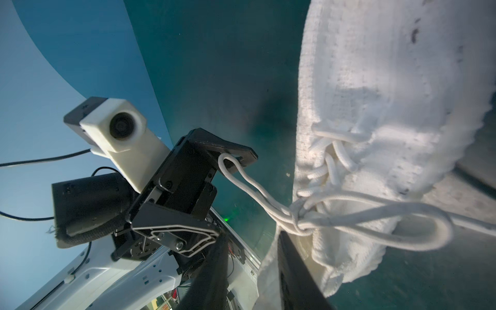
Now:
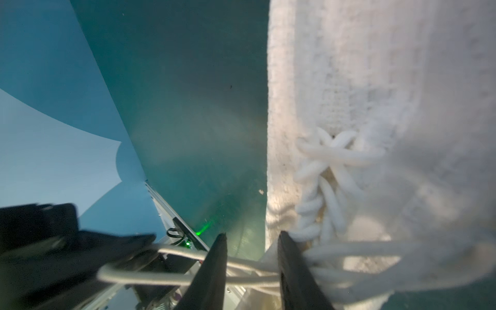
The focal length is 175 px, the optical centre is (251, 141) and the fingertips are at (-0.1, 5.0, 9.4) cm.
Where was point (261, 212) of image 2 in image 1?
[286, 190]
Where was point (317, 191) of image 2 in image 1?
[323, 162]
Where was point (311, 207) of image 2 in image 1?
[319, 173]
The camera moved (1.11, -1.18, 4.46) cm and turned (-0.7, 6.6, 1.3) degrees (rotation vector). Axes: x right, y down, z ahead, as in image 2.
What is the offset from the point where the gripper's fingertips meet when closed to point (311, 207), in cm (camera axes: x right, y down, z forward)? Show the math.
Same point in image 1: (319, 173)
Lens distortion: small
Corrected for the turn = (319, 173) rotated by (0.7, -6.6, -1.3) degrees = (297, 168)
Disparity in y = 168 − 207 = -39 px
Pixels from centre = 168 − 141 = 27 px
Depth = (focal length × move down − pixels from centre × move ahead) ÷ disparity = (175 × (-1.18) − 27 × 4.46) ÷ (-39) = (-206.5 − 120.42) ÷ (-39) = -326.92 ÷ (-39) = 8.4 cm
Right of the camera ≈ 2.9 cm
Down from the camera ≈ 2.9 cm
Offset = (right, down, depth) − fingertips = (2.9, 2.9, 8.4) − (-0.1, 5.0, 9.4) = (3.0, -2.1, -1.0) cm
Between the fingers? no
